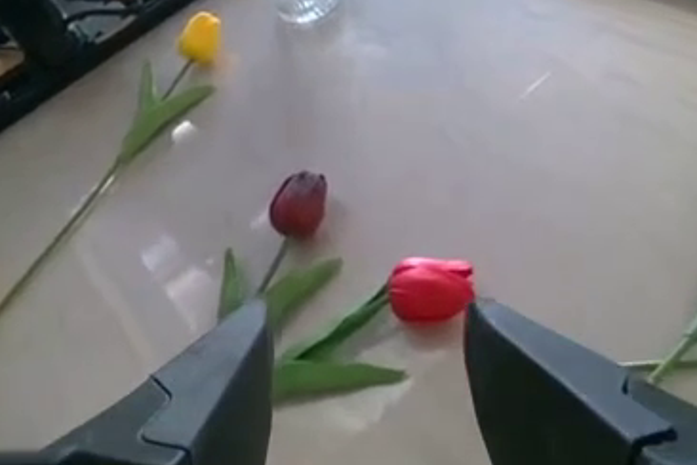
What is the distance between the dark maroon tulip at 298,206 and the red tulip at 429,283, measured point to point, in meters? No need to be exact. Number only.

0.10

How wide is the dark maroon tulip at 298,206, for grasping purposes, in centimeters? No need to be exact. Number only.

3

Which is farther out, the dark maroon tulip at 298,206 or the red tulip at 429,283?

dark maroon tulip

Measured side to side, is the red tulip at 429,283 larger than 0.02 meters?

yes

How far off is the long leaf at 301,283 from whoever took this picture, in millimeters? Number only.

376

